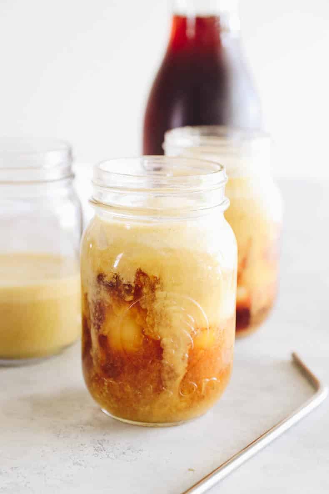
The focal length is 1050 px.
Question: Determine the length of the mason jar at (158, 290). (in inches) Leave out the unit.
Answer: 5.3

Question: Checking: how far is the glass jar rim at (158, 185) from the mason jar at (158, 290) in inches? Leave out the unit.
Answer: 2.1

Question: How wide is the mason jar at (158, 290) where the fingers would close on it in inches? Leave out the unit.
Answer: 3.0

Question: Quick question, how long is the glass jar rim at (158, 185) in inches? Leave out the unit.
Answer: 2.6

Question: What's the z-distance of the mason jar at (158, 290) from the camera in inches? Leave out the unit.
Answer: 20.6

